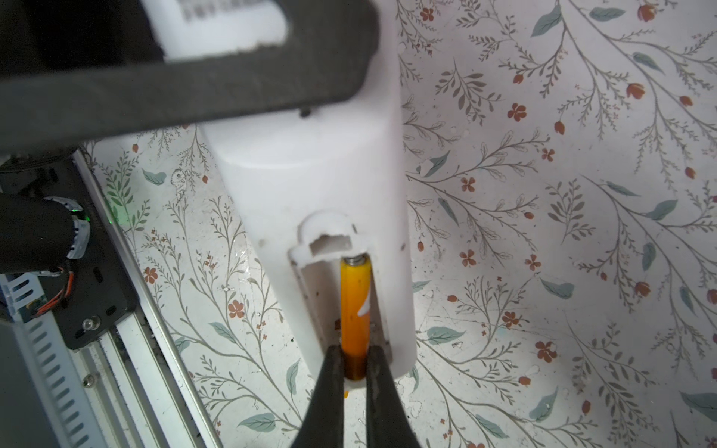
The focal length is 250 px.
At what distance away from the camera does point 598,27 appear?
238mm

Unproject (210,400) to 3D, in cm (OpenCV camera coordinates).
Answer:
(-13.1, 15.4, 22.6)

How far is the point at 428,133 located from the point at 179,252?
0.263m

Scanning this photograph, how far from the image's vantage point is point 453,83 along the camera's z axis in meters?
0.242

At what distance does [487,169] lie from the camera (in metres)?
0.230

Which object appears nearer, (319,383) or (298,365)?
(319,383)

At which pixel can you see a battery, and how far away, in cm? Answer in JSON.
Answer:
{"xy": [355, 303], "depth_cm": 8.1}

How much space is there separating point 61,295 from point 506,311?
40.2 centimetres

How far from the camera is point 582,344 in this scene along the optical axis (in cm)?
20.8

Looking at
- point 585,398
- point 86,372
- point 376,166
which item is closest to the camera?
point 376,166

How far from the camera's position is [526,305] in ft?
0.704

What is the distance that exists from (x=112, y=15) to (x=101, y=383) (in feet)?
1.023

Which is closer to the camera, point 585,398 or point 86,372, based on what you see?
point 585,398

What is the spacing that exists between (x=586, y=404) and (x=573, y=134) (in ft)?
0.705

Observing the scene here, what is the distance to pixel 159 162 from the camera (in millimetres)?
256

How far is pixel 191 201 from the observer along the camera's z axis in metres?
0.249

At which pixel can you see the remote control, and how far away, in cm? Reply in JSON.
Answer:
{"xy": [310, 174], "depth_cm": 5.9}

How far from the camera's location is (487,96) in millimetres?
238

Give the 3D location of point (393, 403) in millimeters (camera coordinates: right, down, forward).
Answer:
(10, 46, 66)
